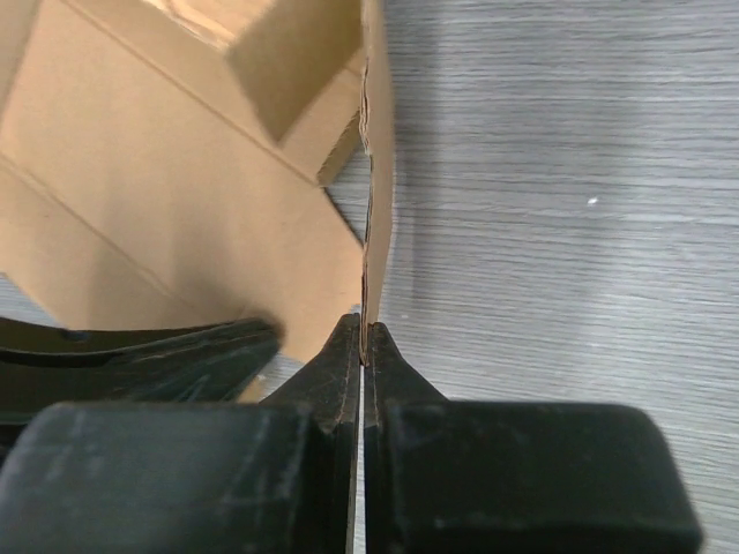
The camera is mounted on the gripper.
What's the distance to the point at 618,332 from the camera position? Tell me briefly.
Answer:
Looking through the camera, the point at 618,332 is about 7.2 in away.
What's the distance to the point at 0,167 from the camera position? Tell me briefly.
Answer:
Looking through the camera, the point at 0,167 is about 9.7 in away.
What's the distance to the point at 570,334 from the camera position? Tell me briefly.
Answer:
Looking through the camera, the point at 570,334 is about 7.4 in away.
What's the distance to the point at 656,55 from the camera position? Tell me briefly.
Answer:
Looking through the camera, the point at 656,55 is about 6.6 in away.
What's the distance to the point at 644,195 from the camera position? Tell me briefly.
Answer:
Looking through the camera, the point at 644,195 is about 6.9 in away.
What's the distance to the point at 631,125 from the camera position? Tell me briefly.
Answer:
Looking through the camera, the point at 631,125 is about 6.8 in away.
